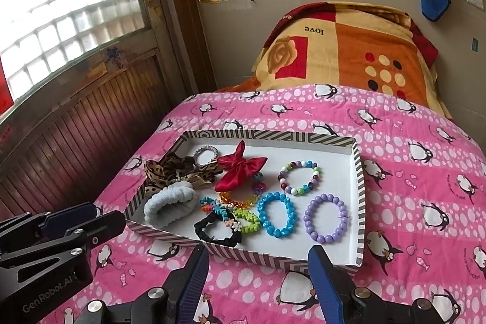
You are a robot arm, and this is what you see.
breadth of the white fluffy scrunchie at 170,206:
49 mm
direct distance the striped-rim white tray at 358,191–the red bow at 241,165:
175 mm
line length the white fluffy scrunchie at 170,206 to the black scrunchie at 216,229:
77 mm
